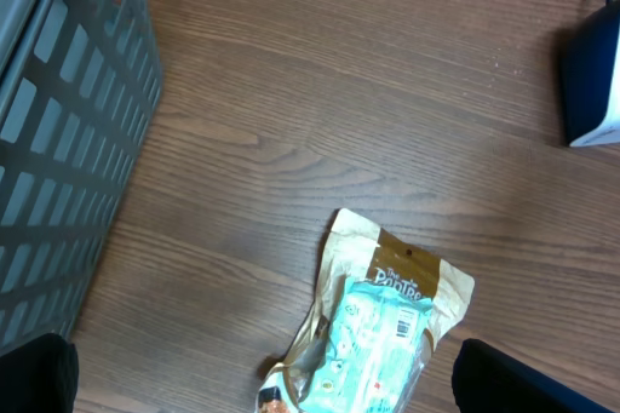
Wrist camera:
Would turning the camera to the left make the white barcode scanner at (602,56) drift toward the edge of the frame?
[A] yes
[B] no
A
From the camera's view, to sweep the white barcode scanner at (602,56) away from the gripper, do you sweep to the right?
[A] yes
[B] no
A
